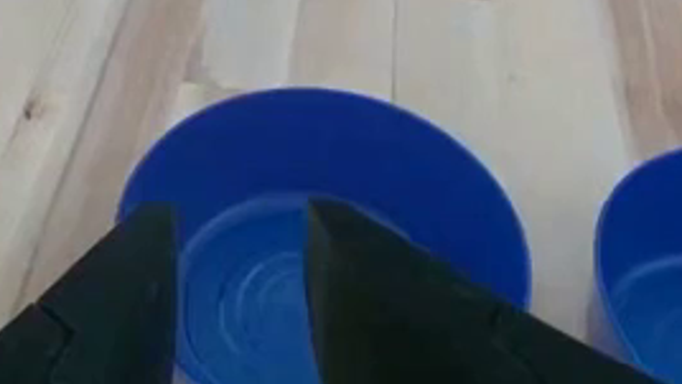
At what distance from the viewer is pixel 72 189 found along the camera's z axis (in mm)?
306

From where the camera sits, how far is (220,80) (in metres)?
0.351

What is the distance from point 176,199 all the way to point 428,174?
8.5 centimetres

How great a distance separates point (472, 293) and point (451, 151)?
199 mm

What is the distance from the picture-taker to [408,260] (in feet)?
0.293

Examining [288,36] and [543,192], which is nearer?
[543,192]

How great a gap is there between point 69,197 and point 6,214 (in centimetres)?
2.5

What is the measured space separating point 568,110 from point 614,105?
0.020 m

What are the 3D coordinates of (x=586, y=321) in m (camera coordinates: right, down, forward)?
(0.078, 0.041, 0.297)

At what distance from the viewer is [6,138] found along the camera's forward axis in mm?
317

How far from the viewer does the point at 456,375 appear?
0.069m

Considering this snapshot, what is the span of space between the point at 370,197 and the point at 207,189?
0.191 ft

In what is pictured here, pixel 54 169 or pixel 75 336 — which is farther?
pixel 54 169

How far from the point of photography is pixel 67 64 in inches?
13.65

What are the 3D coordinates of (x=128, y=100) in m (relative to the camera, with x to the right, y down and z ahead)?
(-0.090, -0.038, 0.338)

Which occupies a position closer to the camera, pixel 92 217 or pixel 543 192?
pixel 92 217

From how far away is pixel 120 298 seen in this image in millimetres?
74

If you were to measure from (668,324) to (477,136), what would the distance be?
94mm

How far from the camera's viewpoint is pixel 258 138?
29.2 centimetres

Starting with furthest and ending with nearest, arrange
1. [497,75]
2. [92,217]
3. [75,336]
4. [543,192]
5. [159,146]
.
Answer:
[497,75] → [543,192] → [92,217] → [159,146] → [75,336]

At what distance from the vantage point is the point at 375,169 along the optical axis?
299mm

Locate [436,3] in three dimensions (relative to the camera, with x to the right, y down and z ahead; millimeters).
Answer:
(43, -89, 398)

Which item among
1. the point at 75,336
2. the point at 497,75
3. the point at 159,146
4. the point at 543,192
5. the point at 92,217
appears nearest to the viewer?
the point at 75,336
